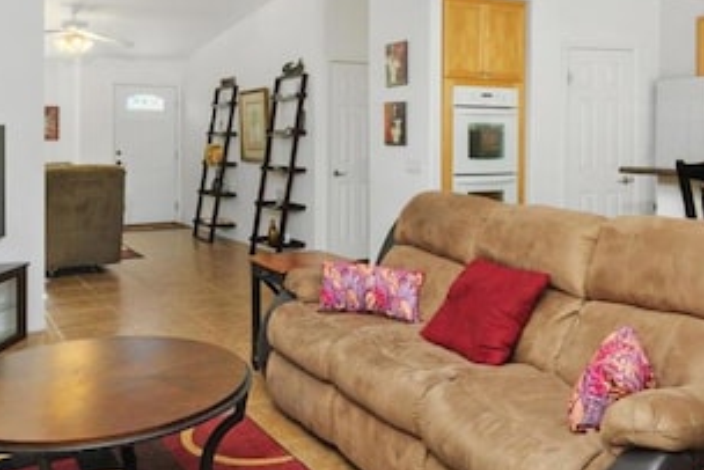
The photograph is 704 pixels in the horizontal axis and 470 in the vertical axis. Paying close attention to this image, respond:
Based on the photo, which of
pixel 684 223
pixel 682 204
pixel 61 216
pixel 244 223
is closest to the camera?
pixel 684 223

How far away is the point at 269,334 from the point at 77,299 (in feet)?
8.99

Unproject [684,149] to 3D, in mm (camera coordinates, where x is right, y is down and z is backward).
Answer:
(2600, -691, -5775)

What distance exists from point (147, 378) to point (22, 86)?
2847 mm

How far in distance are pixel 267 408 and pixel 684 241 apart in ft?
6.26

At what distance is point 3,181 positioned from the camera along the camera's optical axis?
4156 millimetres

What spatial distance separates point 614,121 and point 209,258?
13.3 feet

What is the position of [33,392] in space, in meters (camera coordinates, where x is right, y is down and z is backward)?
(-0.93, 0.45, -2.12)

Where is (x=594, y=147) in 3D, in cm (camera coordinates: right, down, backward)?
(194, -72, -587)

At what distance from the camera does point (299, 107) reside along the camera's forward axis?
7.08 metres

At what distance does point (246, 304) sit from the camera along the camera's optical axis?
5461 millimetres

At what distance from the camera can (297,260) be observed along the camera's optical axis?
3.88 meters

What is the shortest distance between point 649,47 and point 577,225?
3.85 meters

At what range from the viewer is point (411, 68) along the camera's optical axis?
5234 millimetres

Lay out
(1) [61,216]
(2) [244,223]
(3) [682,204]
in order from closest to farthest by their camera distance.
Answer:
(3) [682,204], (1) [61,216], (2) [244,223]

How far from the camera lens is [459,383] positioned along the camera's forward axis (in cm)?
240

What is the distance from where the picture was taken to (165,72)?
10.0 meters

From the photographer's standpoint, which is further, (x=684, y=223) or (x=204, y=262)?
(x=204, y=262)

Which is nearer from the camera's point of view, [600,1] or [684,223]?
[684,223]

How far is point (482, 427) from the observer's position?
214 cm

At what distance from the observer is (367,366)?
265 centimetres

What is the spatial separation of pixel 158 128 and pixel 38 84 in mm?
5798

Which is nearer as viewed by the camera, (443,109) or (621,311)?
(621,311)
